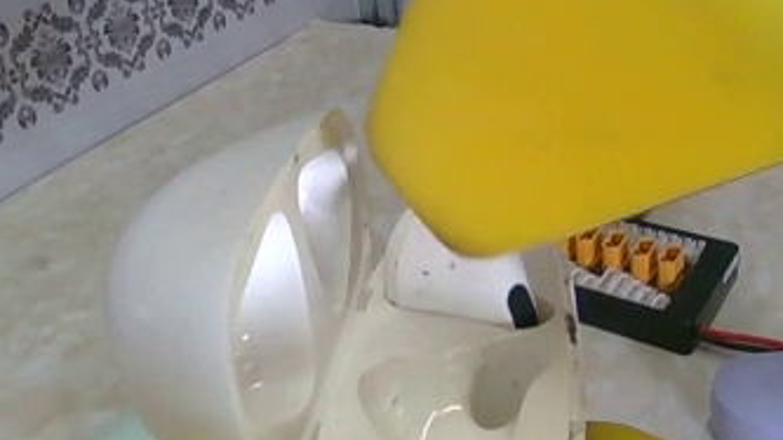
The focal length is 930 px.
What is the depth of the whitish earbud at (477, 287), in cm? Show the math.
True span ≈ 1.5 cm
Edge pixels: (386, 252), (535, 310)
Span in the image = √((535 − 386)² + (310 − 252)²) = 160 px
Distance = focal length × true span / span in the image = 930 × 1.5 / 160 = 8.7 cm
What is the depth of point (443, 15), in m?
0.064
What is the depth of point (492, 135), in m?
0.066
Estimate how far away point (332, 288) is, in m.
0.083
